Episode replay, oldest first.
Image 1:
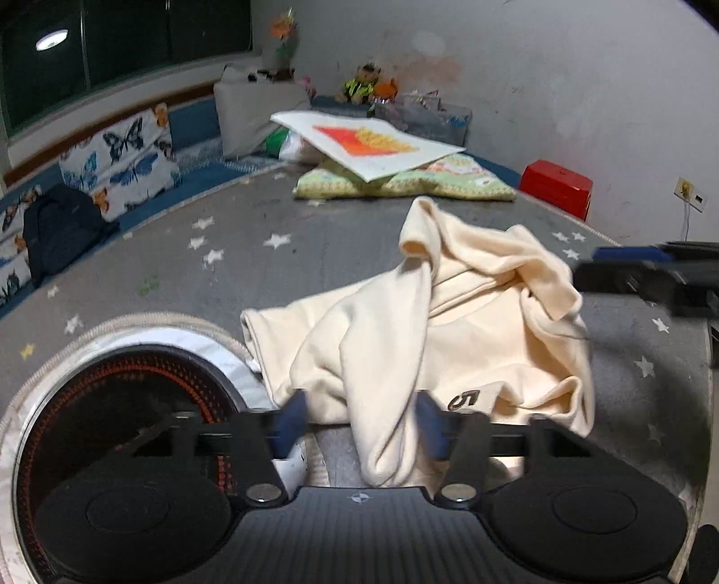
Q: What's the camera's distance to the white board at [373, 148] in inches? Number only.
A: 18.3
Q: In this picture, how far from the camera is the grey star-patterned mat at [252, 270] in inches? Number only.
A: 12.0
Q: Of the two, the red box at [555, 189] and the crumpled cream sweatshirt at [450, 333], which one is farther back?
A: red box
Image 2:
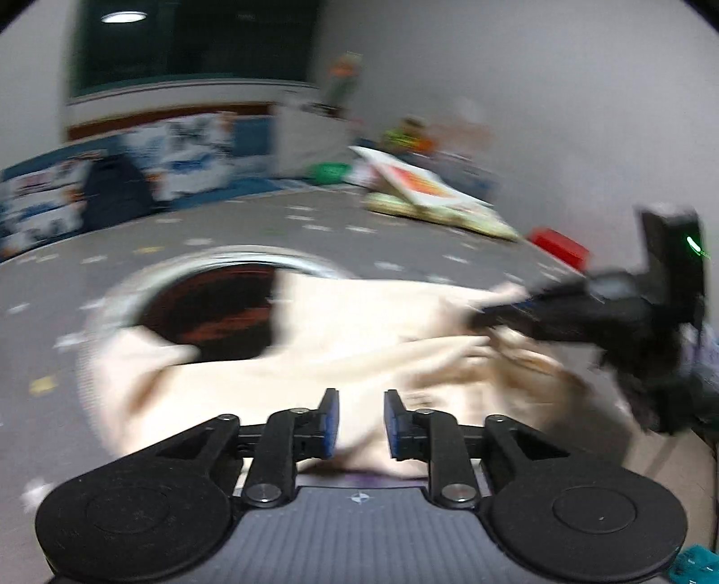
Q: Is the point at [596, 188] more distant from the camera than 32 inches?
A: yes
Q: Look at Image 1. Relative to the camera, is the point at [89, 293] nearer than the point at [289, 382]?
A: no
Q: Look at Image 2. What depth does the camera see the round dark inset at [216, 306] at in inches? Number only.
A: 12.6
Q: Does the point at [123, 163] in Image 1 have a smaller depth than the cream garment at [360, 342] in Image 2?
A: no
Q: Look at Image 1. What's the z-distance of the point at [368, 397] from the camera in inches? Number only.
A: 6.4
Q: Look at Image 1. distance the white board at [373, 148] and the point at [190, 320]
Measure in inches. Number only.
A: 14.5
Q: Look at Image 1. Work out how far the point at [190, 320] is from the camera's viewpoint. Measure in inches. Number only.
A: 10.1
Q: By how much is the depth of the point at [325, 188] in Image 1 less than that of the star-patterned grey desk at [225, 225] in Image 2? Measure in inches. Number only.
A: 2.6
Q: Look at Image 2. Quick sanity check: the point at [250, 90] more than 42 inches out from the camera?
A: yes
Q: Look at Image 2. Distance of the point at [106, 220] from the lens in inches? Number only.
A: 40.8
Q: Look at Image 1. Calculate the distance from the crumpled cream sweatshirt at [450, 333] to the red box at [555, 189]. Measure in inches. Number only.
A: 46.4
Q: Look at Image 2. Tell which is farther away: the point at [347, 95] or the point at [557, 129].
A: point at [347, 95]
